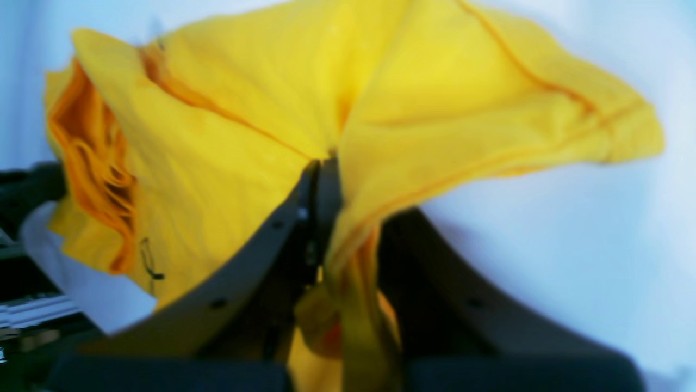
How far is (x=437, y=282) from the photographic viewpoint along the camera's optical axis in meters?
0.064

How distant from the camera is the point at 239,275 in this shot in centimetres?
6.6

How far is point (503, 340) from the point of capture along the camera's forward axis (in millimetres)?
50

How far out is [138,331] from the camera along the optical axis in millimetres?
51

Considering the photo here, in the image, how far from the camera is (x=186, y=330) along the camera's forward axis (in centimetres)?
5.2

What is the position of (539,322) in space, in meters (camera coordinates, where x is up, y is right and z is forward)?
(-0.023, 0.035, 0.055)

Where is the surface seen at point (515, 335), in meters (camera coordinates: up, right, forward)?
(-0.024, 0.029, 0.052)

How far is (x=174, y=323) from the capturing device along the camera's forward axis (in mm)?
53

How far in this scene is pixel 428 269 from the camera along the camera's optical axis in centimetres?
6.8

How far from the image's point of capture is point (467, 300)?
0.060m

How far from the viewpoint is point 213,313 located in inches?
2.20

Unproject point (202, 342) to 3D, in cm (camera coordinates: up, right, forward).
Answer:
(-2.4, -2.4, 4.9)
